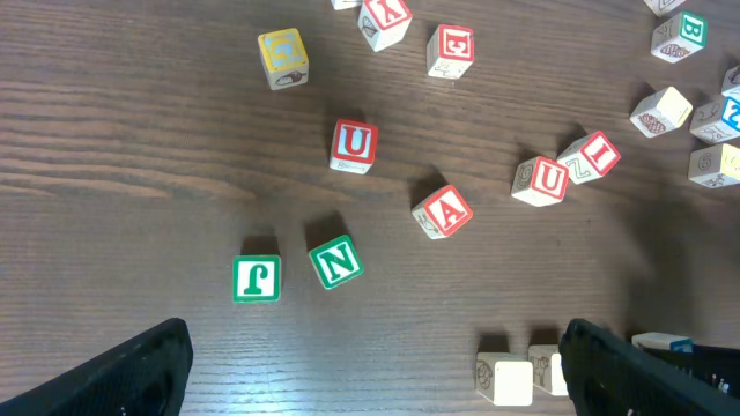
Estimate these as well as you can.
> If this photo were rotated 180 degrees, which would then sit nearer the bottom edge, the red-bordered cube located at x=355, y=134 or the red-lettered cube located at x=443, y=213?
The red-bordered cube.
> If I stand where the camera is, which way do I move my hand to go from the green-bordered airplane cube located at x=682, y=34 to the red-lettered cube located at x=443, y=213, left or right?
Left.
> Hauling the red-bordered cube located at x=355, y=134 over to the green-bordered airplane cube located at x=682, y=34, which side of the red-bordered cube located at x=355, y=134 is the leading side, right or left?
Right.
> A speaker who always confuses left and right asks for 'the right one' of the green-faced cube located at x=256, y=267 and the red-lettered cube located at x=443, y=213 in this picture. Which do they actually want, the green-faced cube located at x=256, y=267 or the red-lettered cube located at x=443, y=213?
The green-faced cube.
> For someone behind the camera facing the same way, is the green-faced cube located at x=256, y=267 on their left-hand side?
Yes.
